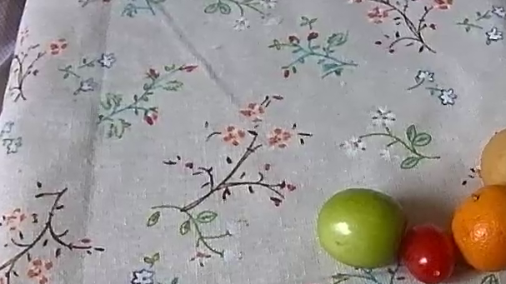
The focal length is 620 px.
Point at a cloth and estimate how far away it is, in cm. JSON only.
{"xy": [246, 46], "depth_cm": 29.8}
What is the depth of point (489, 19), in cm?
29.1
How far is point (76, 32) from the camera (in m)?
0.308
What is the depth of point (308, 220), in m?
0.243
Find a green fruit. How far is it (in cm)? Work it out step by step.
Pixel: (362, 226)
Opposite edges: (318, 215), (400, 238)
Size in pixels = √((400 − 318)² + (238 − 215)²) = 85 px
True size ≈ 3.0 cm
Distance = focal length × true size ÷ size in pixels = 620 × 3.0 ÷ 85 = 21.9 cm
